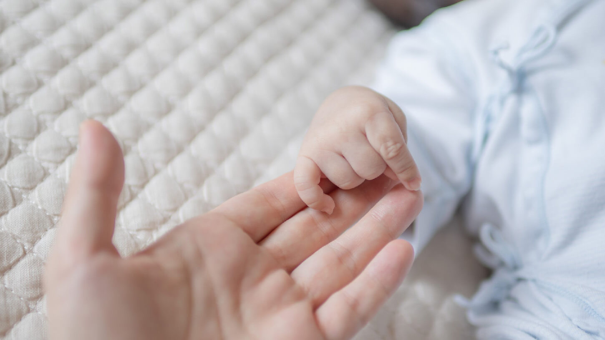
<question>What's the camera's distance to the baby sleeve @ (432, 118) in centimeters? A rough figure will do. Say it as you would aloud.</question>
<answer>Twenty-two centimetres</answer>
